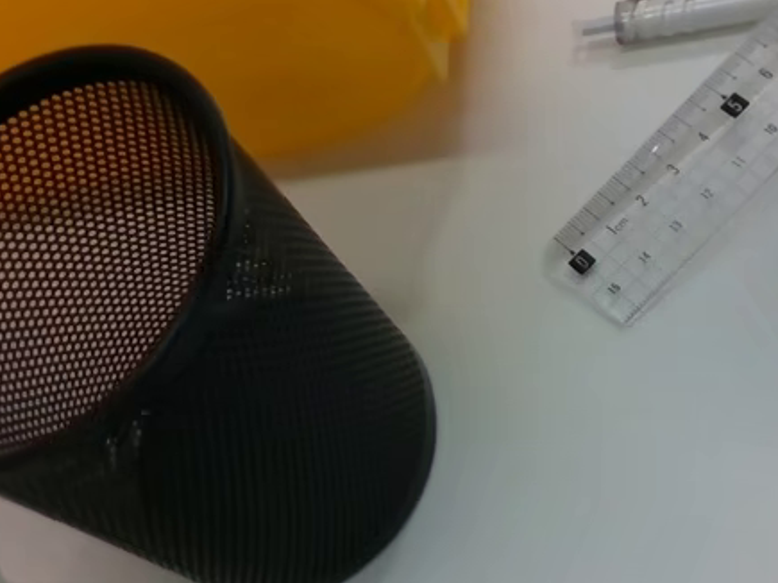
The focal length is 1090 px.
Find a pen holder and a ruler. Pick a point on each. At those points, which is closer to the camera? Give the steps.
Pen holder: pixel (183, 394), depth ≈ 17.5 cm
Ruler: pixel (723, 161), depth ≈ 25.6 cm
Comparison: 17.5 < 25.6
Answer: pen holder
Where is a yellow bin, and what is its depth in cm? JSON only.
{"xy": [183, 34], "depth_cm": 25.9}
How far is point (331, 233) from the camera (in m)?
0.297
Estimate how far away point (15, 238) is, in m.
0.219
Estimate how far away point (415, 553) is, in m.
0.250
